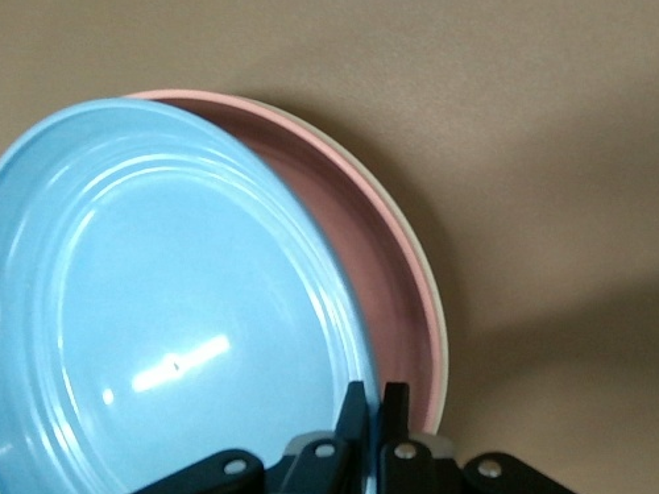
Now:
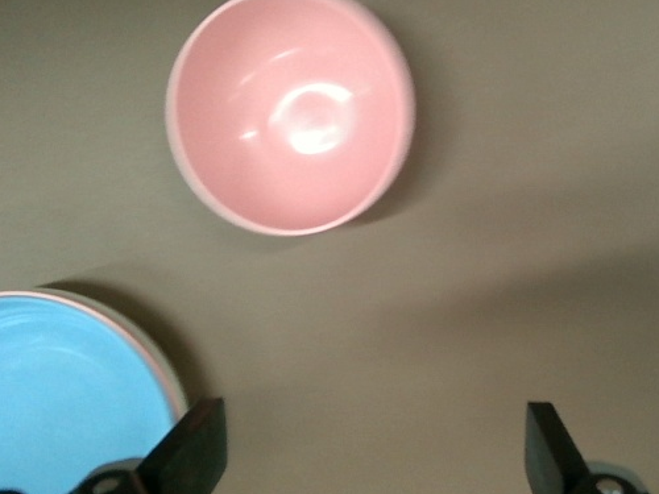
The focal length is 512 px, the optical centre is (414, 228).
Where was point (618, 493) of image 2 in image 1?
on the gripper
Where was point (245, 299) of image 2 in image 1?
[510, 62]
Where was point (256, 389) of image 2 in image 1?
[549, 232]
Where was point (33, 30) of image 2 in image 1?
out of view
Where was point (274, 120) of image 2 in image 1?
out of view
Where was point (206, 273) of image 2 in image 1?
[430, 29]
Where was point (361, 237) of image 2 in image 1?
out of view
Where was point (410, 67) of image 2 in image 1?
out of view
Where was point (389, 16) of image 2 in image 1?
out of view
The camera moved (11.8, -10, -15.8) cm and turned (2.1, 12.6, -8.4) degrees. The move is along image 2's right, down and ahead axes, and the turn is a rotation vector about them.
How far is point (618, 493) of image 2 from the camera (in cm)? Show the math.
In image 1: it moves with the camera, so can't triangulate
Depth by eye ~ 10.2 cm
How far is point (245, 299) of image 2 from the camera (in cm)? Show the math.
In image 1: (510, 62)
Lens distortion: small
With the camera's turn undone = (510, 62) rotated by (-2.1, -12.6, 8.4) degrees = (417, 93)
Disparity in y = 93 - 299 = -206 px
Pixels from centre = 93 - 228 = -135 px
Depth = (focal length * move down - pixels from centre * move ahead) / disparity = (512 * (-10) - (-135) * (-15.8)) / (-206) = (-5120 - 2133) / (-206) = -7253 / (-206) = 35.2 cm
